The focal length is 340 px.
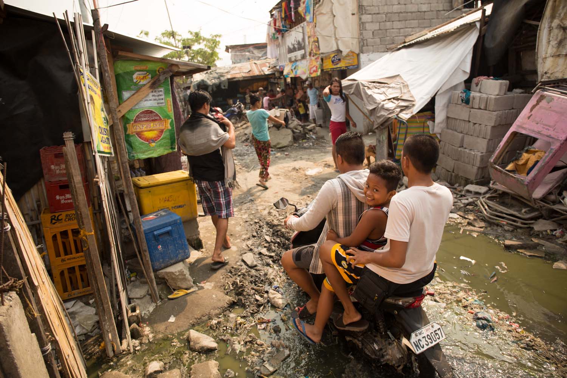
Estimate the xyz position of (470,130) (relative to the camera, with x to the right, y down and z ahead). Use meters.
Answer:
(3.46, -1.08, 6.27)

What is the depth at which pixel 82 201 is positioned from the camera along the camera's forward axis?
2.62m

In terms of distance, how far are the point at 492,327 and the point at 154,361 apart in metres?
3.01

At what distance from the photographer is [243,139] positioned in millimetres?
14219

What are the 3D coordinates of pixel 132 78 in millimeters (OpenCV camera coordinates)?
(-1936, -1416, 4344)

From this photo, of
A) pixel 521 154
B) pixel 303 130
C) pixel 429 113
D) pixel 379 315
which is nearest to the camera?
pixel 379 315

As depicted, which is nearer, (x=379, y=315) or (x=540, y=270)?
(x=379, y=315)

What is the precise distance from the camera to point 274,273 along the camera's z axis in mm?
4117

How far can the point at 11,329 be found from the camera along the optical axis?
1581 mm

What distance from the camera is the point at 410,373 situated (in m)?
2.56

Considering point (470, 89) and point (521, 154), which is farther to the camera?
point (470, 89)

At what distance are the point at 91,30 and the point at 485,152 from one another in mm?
6206

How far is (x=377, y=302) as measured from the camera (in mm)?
2291

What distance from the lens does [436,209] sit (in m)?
2.09

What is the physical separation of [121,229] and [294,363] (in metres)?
2.73

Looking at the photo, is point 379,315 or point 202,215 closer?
point 379,315

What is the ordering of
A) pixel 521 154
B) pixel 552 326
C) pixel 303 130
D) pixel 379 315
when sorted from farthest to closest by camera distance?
1. pixel 303 130
2. pixel 521 154
3. pixel 552 326
4. pixel 379 315

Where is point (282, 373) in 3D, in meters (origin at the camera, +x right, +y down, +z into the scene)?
(-0.01, 1.49, 2.73)

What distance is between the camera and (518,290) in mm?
3668

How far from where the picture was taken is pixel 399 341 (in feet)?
8.16

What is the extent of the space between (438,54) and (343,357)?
6592mm

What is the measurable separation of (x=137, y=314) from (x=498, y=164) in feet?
18.7

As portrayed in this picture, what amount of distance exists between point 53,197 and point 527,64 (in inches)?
317
